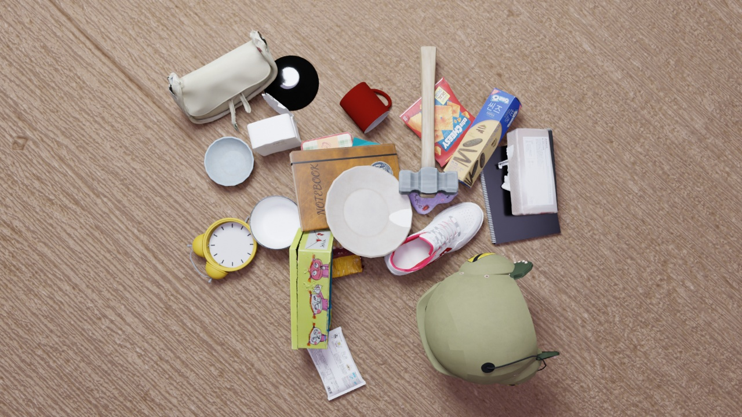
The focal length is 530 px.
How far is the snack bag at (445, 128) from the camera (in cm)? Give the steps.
Edge pixels: (412, 103), (454, 153)
Physical size ~ 13.9 cm
Size in pixels = sqrt((454 - 412)**2 + (153 - 103)**2) = 65 px
Depth = focal length * physical size / size in pixels = 530 * 13.9 / 65 = 113.3 cm
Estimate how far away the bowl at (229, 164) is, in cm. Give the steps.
Edge pixels: (203, 161), (254, 161)
Physical size ~ 10.9 cm
Size in pixels = 254 - 203 = 51 px
Depth = focal length * physical size / size in pixels = 530 * 10.9 / 51 = 113.3 cm
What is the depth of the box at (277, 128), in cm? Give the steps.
Edge pixels: (263, 93), (279, 152)
Physical size ~ 12.8 cm
Size in pixels = sqrt((279 - 263)**2 + (152 - 93)**2) = 61 px
Depth = focal length * physical size / size in pixels = 530 * 12.8 / 61 = 111.2 cm
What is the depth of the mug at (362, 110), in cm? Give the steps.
Edge pixels: (352, 87), (382, 121)
Physical size ~ 9.7 cm
Size in pixels = sqrt((382 - 352)**2 + (121 - 87)**2) = 45 px
Depth = focal length * physical size / size in pixels = 530 * 9.7 / 45 = 114.2 cm
